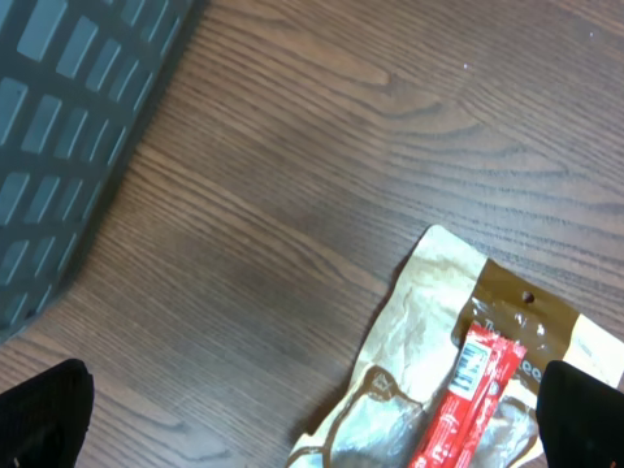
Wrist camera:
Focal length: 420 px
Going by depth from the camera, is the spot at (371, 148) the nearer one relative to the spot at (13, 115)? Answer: Nope.
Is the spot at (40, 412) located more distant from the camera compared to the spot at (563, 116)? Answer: Nope.
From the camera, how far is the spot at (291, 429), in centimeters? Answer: 29.6 centimetres.
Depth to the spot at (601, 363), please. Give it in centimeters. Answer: 27.2 centimetres.
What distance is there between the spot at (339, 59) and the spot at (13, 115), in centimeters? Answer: 20.0 centimetres.
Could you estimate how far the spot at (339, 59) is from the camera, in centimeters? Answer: 28.9 centimetres.
